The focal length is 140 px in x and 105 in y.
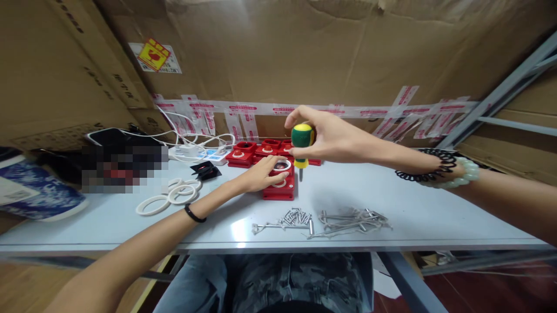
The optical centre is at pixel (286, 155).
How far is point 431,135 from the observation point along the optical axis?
1.635 ft

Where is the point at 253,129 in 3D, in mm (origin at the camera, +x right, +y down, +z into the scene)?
(-114, -120, 474)

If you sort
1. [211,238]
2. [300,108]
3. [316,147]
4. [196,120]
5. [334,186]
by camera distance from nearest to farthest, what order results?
1. [316,147]
2. [300,108]
3. [211,238]
4. [334,186]
5. [196,120]

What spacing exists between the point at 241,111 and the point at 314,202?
1.281 feet

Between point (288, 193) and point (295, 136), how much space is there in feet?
0.630

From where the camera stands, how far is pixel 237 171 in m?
0.406

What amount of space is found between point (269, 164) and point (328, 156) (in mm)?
184

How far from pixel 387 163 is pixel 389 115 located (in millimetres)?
416

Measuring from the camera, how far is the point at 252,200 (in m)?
0.309

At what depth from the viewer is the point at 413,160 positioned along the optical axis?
11.6cm

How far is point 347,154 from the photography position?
133mm

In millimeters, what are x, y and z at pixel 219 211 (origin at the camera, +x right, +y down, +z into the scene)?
(-137, 152, 281)

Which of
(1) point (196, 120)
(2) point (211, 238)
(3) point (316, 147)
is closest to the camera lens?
(3) point (316, 147)

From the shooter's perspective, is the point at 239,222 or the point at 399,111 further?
the point at 399,111

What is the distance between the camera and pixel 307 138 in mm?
173

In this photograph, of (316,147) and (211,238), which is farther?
(211,238)

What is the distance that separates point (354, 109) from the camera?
410 mm

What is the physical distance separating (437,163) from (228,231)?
0.312 meters

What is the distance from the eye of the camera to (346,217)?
10.58 inches

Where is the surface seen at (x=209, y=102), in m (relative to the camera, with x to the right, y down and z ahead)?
(-0.231, -0.209, 0.411)

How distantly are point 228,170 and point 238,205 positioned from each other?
157 millimetres

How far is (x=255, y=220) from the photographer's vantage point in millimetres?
262
